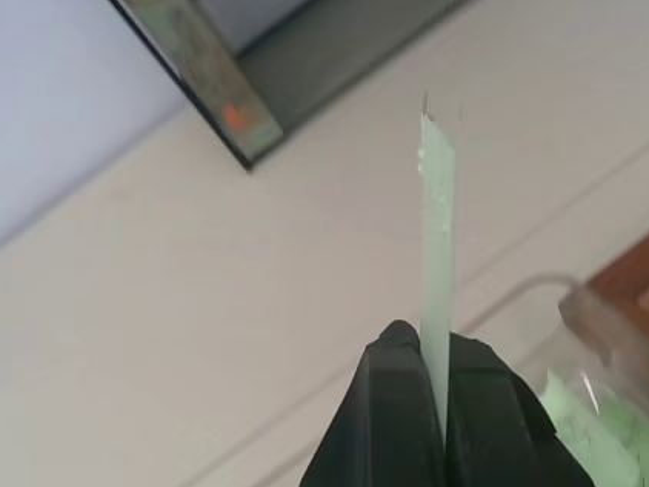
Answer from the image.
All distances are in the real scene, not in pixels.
Judging from the image, how far is the spot at pixel (249, 89) from the spot at pixel (205, 25)? A rough figure will do.
=> 48 millimeters
Please report the distance between the lens and the spot at pixel (205, 25). A rough figure will do.
=> 390 millimeters
How far does the camera sit from the spot at pixel (443, 380)? A rough figure will do.
=> 74 millimeters
I want the depth gap: how far behind the spot at pixel (600, 455) is the spot at pixel (597, 148)? A rough figure will do.
=> 129 millimeters
How much distance separates the camera from the spot at pixel (477, 374)? A rough figure will do.
=> 74 millimeters
Please report the distance between the lens and the spot at pixel (457, 394). A rough figure will do.
=> 71 millimeters
